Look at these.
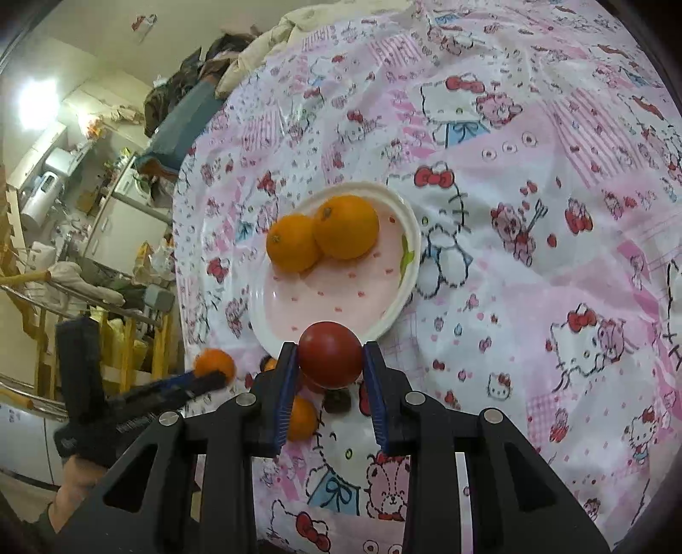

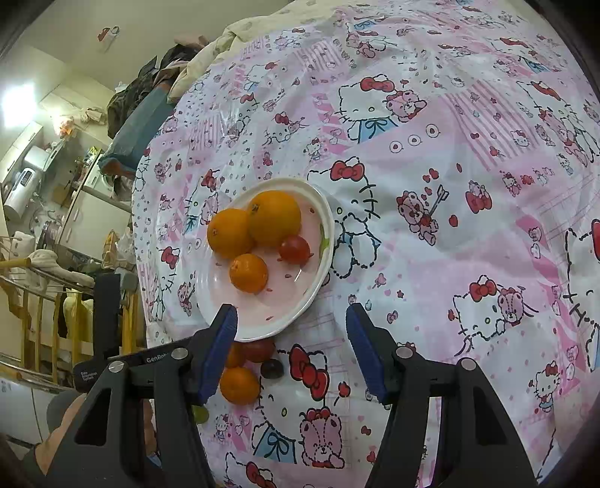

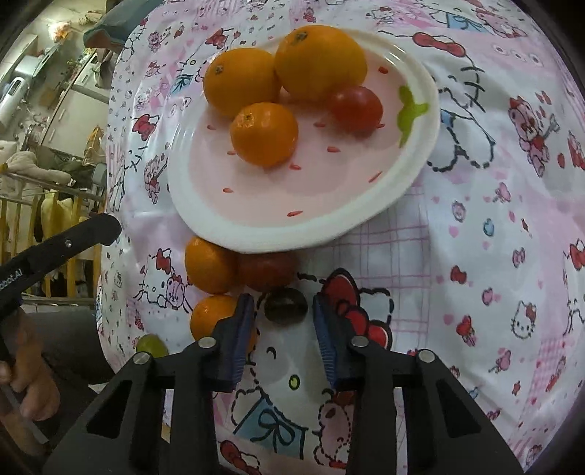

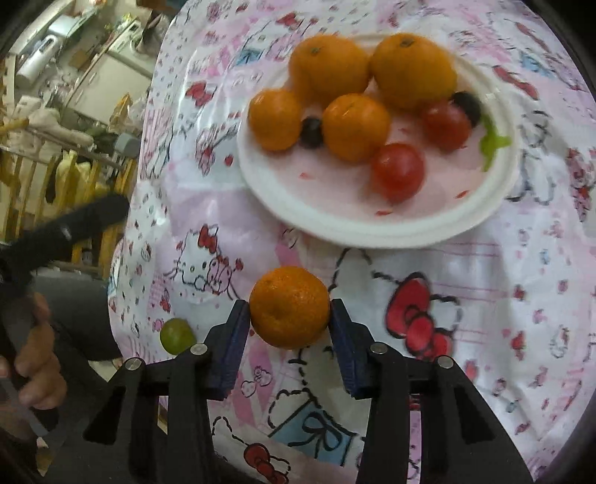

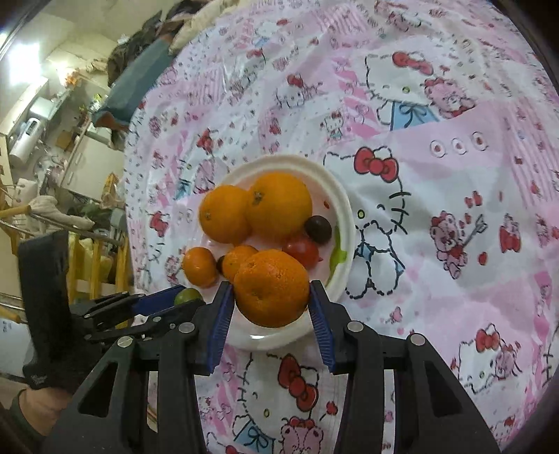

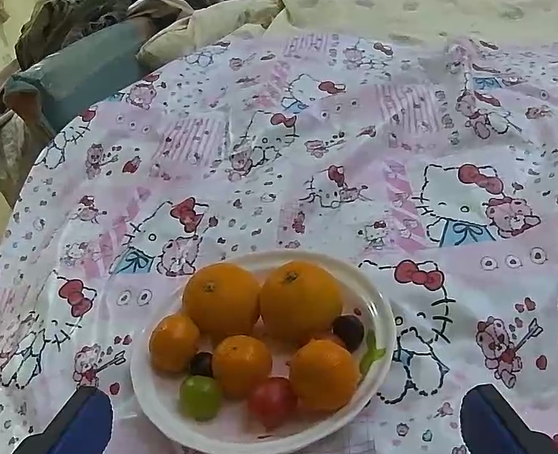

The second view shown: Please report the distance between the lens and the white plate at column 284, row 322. 199mm.
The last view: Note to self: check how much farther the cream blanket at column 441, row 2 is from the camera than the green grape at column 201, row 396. Around 808mm, I think.
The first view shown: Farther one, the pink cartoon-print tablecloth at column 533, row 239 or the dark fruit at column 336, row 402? The dark fruit is farther.
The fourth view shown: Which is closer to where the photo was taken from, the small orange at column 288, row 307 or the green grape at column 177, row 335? That's the small orange.
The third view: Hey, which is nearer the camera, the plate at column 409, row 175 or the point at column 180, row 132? The plate at column 409, row 175 is nearer.
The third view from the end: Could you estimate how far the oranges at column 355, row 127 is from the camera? That's 112mm.
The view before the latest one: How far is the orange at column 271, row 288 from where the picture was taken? Approximately 106mm.
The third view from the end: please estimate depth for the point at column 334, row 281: Estimated at 137mm.
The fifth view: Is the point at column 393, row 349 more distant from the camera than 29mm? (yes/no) yes
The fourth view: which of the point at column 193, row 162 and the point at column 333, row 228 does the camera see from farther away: The point at column 193, row 162 is the farther one.
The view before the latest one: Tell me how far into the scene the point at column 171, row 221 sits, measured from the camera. I'd say 312mm.
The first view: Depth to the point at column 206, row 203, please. About 475mm.
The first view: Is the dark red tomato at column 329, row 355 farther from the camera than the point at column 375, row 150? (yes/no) no
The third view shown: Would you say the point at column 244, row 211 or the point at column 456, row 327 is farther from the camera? That would be the point at column 244, row 211.
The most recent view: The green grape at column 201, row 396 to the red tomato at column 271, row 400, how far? That's roughly 50mm.
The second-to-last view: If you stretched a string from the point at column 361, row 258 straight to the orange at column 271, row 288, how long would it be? 90mm or so.
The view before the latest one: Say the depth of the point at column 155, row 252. It's 306mm away.
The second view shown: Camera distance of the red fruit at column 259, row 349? I'd say 210mm.
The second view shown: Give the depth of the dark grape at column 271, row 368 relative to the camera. Approximately 209mm.
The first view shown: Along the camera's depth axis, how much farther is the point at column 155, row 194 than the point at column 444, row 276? 542mm more distance.
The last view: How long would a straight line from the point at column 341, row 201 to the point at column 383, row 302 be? I'd say 160mm.
